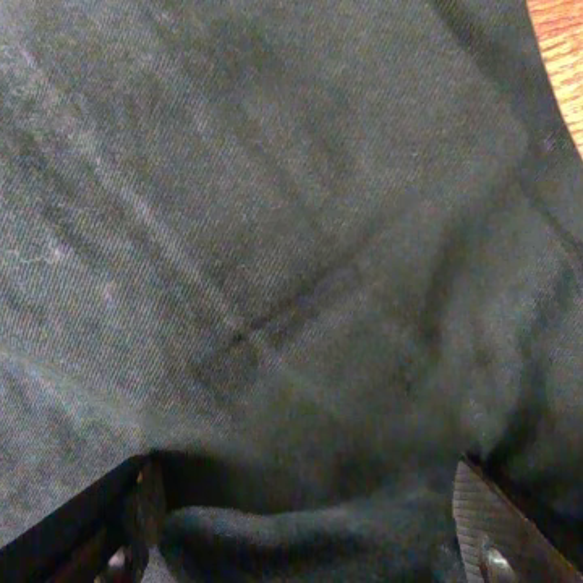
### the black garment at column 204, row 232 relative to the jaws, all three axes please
0.018 m left, 0.042 m up and 0.016 m forward to reach the black garment.

